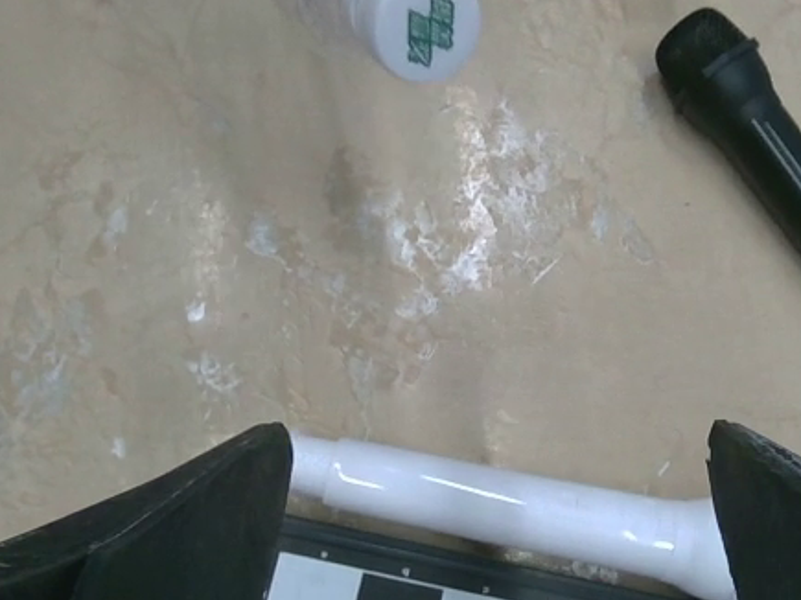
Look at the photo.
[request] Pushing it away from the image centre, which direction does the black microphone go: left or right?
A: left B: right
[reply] B
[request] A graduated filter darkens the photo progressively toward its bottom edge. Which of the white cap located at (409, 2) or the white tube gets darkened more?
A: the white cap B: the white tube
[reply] B
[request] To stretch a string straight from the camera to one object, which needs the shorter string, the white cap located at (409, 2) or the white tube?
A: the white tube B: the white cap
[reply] B
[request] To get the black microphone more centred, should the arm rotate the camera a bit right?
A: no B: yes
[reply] B
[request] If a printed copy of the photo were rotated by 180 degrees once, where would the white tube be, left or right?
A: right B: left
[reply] B
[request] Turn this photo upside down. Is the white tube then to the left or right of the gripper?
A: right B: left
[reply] B
